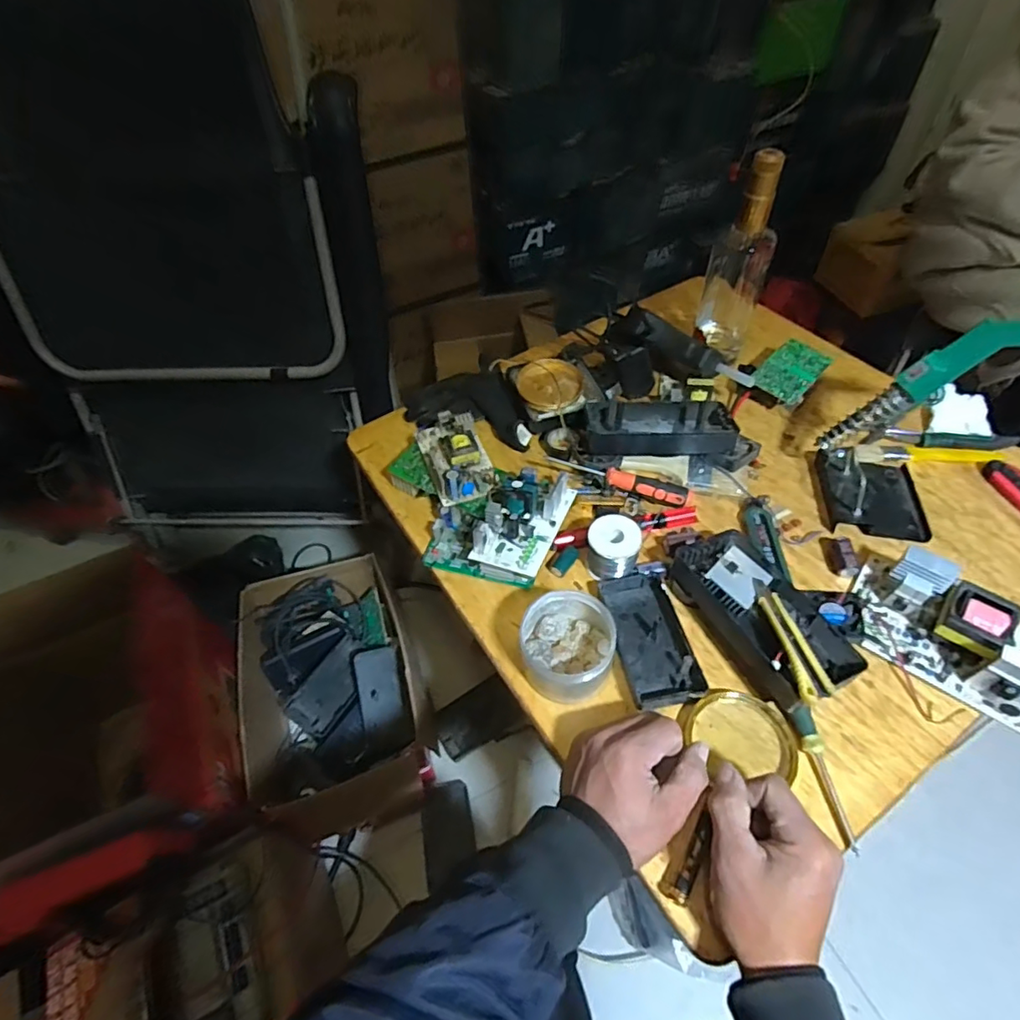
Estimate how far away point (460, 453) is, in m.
0.625
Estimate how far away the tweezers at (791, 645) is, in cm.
48.4
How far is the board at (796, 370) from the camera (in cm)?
72.3
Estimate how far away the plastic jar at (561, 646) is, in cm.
51.1
